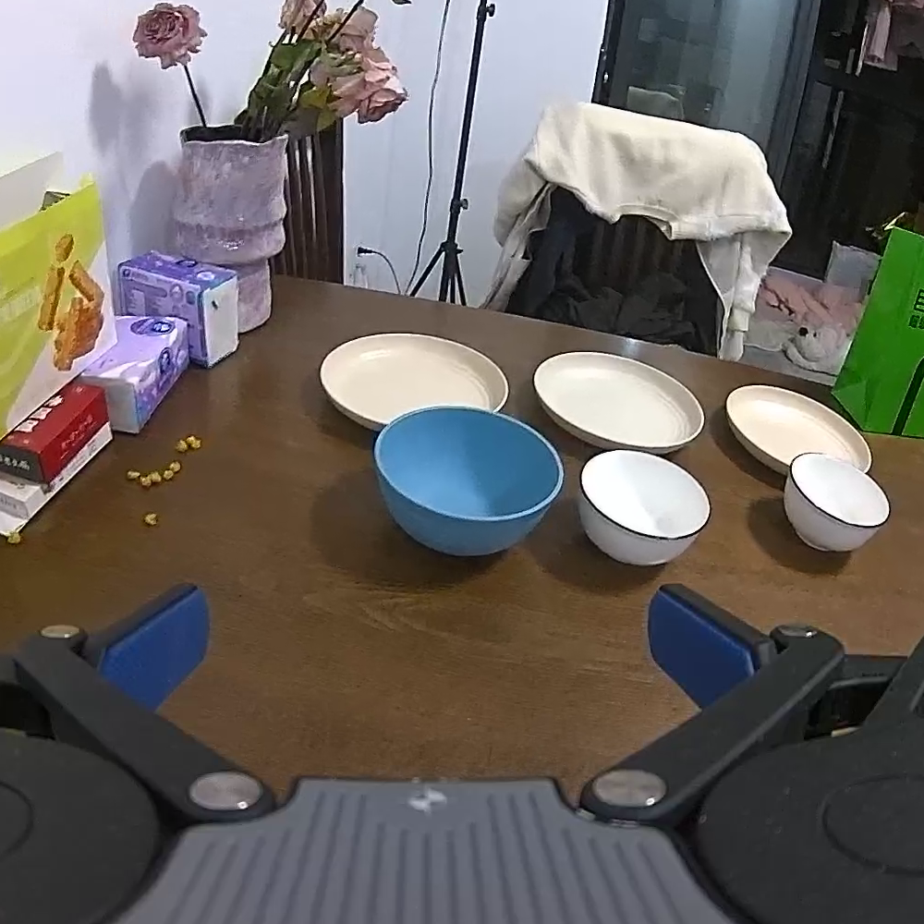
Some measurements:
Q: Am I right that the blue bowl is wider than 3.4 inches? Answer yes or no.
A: yes
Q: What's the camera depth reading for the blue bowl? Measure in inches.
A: 24.6 inches
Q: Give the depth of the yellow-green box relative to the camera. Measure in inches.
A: 19.0 inches
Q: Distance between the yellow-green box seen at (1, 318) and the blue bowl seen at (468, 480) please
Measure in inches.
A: 17.0 inches
